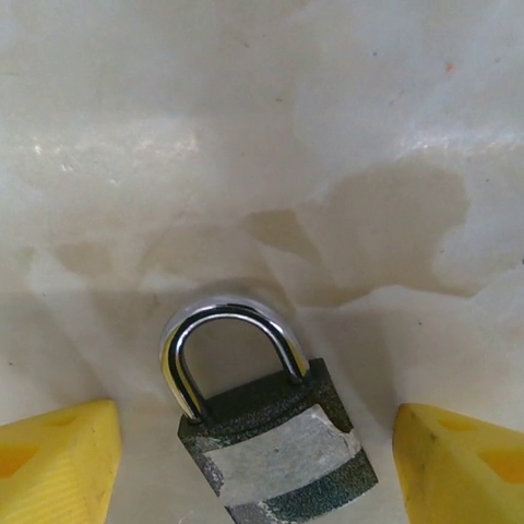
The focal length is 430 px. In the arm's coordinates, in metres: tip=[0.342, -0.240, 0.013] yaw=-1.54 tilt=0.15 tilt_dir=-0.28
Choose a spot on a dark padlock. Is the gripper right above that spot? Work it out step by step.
Dark padlock: at (278, 445)
Where the gripper would land: (258, 422)
Offset right in the image ≈ 0.004 m
Offset up in the image ≈ 0.003 m
Image right, in the arm's axes = (cos(yaw), sin(yaw)) = (cos(-1.54), sin(-1.54)) = (0.031, -1.000)
Image up, in the arm's axes = (-sin(yaw), cos(yaw)) = (1.000, 0.031)
Move = offset right · image right + offset up · image up = 0.004 · (0.031, -1.000) + 0.003 · (1.000, 0.031) = (0.003, -0.004) m
New position = tip + move = (0.342, -0.240) + (0.003, -0.004) = (0.345, -0.244) m
Distance to move = √(0.003² + (-0.004)²) = 0.005 m
Lined up (within 0.02 m)? 0.005 < 0.02, so yes
